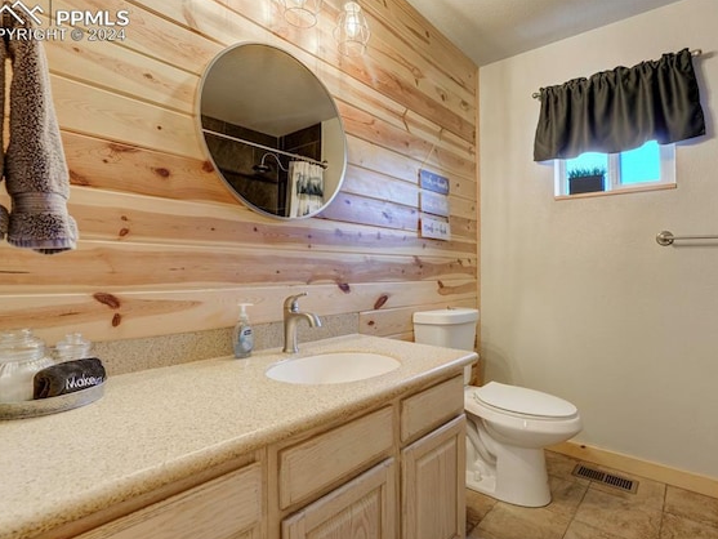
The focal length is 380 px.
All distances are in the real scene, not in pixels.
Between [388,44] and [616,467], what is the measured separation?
2.55 meters

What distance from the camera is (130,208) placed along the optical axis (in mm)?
1056

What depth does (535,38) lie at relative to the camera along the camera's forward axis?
2187 mm

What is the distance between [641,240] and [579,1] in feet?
4.22

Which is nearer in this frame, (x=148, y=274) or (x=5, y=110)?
(x=5, y=110)

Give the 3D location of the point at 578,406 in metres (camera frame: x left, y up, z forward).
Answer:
(-1.28, -0.80, 2.12)

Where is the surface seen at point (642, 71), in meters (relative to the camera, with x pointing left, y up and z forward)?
(-1.51, 1.05, 1.92)

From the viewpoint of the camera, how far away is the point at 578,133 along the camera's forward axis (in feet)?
6.89

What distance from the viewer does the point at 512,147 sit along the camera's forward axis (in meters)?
2.41

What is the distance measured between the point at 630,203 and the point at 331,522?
84.0 inches

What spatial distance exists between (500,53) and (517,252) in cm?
128

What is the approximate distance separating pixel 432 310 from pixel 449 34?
163 cm

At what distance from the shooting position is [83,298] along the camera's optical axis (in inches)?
38.5

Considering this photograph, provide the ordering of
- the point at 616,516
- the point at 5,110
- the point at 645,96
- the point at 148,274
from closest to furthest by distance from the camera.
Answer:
the point at 5,110, the point at 148,274, the point at 616,516, the point at 645,96

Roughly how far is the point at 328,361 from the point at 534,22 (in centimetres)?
214

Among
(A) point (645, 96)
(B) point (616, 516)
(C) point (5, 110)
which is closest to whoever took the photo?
(C) point (5, 110)

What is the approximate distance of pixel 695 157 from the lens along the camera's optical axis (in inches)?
71.1

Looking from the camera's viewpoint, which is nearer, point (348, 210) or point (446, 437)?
point (446, 437)

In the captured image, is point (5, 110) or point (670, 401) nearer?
point (5, 110)

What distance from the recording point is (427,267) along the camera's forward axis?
2.09m

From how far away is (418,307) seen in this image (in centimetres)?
201

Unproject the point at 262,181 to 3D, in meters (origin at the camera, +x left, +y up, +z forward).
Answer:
(0.34, 0.31, 1.34)

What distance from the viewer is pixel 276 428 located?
0.72 metres
